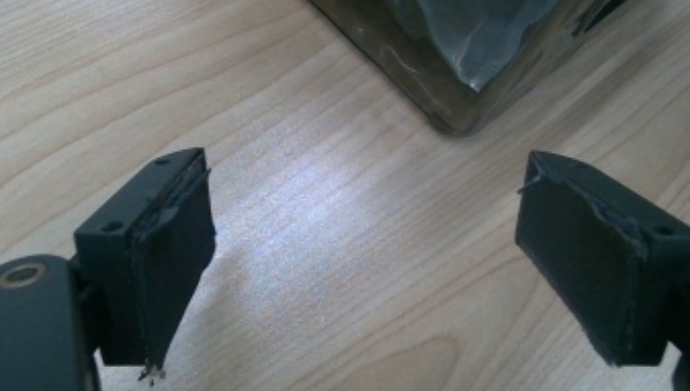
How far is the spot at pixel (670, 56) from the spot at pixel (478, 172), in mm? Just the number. 107
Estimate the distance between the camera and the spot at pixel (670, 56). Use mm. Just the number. 182
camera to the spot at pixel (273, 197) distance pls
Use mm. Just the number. 137
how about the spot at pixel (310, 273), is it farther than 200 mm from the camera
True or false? false
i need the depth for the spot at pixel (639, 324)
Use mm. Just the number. 75
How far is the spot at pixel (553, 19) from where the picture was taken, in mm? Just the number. 102
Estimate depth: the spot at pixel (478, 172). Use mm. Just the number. 149
